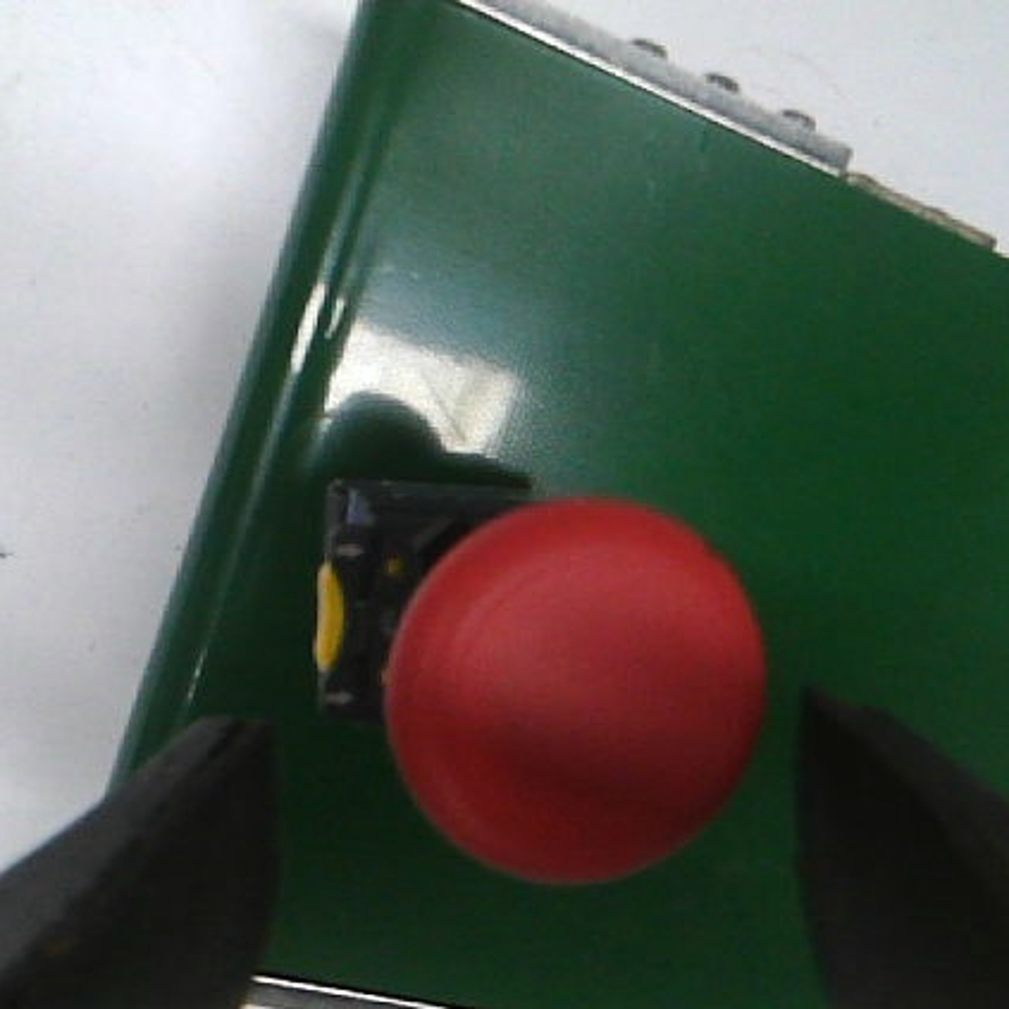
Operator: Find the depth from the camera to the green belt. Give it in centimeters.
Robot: 20.4
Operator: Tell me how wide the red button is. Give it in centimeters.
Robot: 4.0
